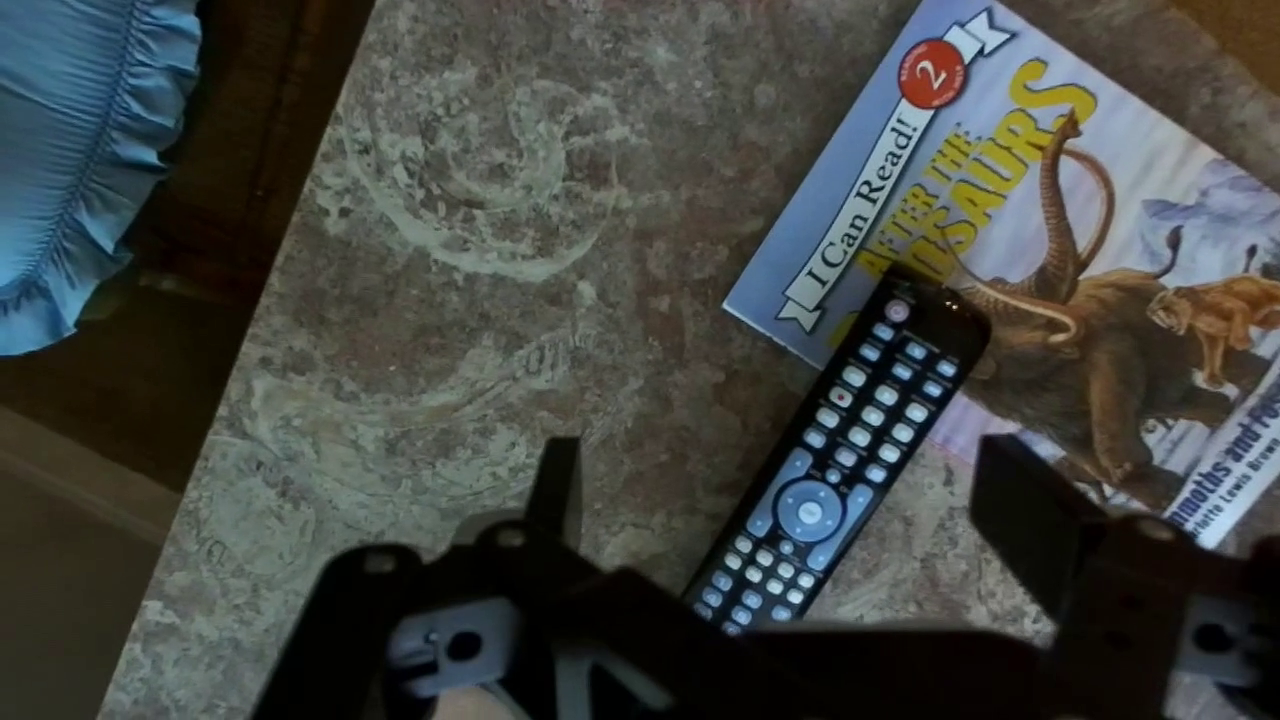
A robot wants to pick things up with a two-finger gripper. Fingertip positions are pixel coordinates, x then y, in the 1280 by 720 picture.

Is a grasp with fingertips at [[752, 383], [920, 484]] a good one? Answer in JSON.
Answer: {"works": true}

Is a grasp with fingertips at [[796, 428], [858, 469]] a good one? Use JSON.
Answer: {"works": false, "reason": "too_narrow"}

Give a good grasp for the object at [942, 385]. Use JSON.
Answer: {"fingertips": [[756, 408], [898, 489]]}

